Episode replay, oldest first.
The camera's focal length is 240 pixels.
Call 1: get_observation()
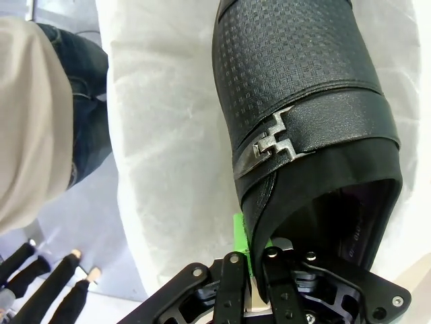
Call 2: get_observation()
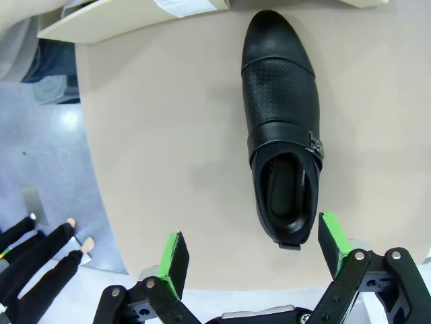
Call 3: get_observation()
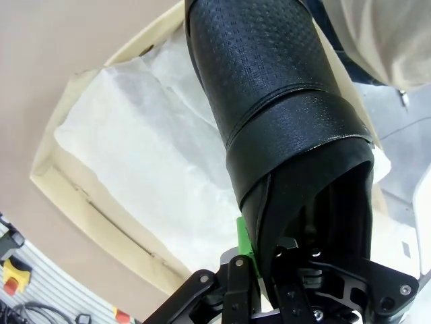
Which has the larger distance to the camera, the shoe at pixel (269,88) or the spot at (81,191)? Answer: The spot at (81,191)
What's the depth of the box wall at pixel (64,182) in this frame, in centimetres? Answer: Approximately 32.2 cm
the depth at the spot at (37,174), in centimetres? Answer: Approximately 28.8 cm
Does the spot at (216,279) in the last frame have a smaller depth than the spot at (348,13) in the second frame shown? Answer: Yes
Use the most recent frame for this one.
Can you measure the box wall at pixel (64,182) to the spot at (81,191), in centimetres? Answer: Approximately 3.2 cm
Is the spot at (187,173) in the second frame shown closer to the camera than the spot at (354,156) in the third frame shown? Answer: No
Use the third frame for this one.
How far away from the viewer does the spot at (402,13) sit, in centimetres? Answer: Approximately 26.3 cm
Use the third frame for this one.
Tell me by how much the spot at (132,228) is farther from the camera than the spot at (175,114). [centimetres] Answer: Approximately 15.8 cm
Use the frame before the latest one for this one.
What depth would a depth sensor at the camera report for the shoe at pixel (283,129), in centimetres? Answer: Approximately 22.4 cm
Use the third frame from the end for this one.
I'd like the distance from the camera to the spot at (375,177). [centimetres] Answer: Approximately 8.2 cm
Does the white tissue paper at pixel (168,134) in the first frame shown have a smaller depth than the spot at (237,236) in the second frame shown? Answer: Yes
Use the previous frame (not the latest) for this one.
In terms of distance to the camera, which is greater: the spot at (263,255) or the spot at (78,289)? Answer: The spot at (78,289)
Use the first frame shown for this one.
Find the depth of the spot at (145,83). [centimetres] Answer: Approximately 15.2 cm
